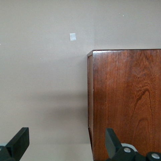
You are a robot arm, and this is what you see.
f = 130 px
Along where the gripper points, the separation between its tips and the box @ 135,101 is 21 centimeters.
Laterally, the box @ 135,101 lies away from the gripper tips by 18 centimeters to the right.
